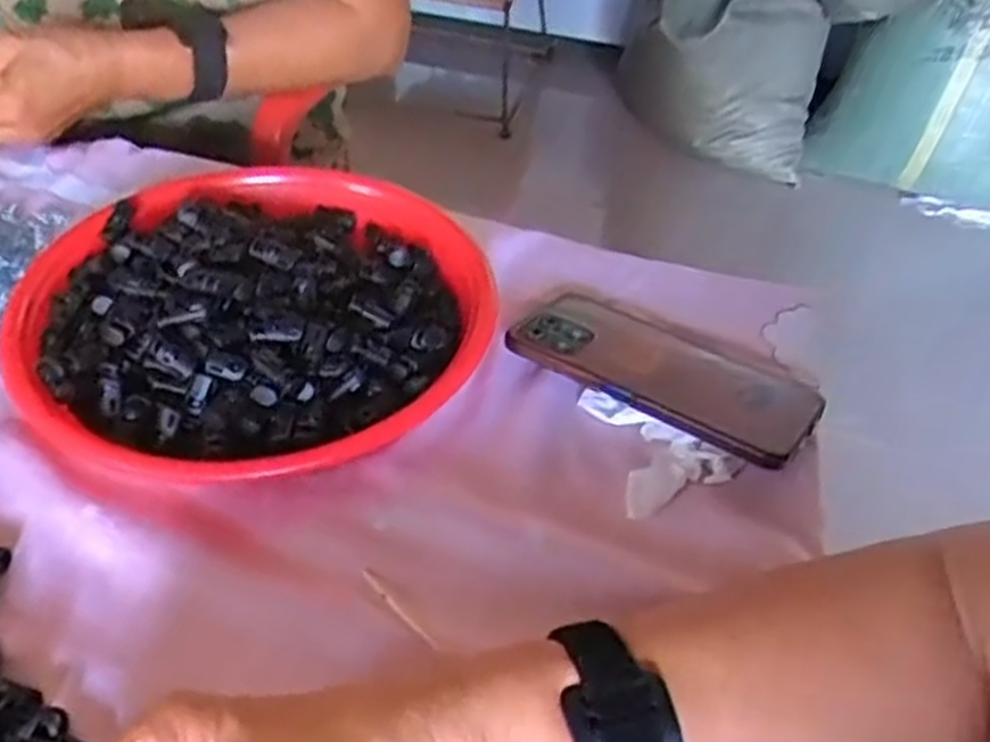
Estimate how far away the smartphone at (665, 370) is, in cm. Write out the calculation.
Edge pixels: (528, 315), (808, 435)
True size parallel to the image plane ≈ 16.5 cm
Size in pixels = √((808 − 528)² + (435 − 315)²) = 305 px
Focal length ≈ 880 px
Distance = focal length × true size / size in pixels = 880 × 16.5 / 305 = 47.6 cm
